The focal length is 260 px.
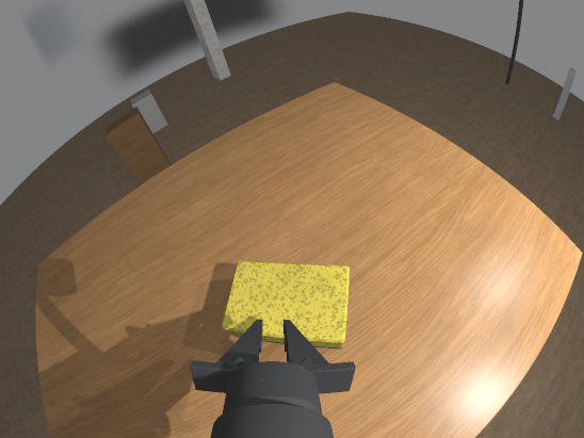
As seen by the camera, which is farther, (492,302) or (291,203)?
(291,203)

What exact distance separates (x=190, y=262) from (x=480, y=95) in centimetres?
271.9

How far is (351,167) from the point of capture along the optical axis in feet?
1.17

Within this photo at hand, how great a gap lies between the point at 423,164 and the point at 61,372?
60.7cm

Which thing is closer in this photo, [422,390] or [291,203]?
[422,390]

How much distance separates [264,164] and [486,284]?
1.113 feet

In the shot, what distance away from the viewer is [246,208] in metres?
0.34

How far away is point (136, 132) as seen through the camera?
1.14 metres

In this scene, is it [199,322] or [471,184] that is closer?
[199,322]

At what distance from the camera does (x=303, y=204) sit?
333mm

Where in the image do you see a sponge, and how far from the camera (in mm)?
(290,298), 221 mm

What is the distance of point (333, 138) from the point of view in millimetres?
404

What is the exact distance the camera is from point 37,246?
164.6 centimetres

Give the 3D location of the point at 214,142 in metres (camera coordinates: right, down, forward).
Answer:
(-0.141, -0.143, 0.457)

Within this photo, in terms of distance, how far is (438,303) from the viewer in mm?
229

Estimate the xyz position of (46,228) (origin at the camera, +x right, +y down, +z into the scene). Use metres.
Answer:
(-2.406, 0.091, 1.774)

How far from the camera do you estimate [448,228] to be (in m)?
0.28

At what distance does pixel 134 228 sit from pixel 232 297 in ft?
0.79
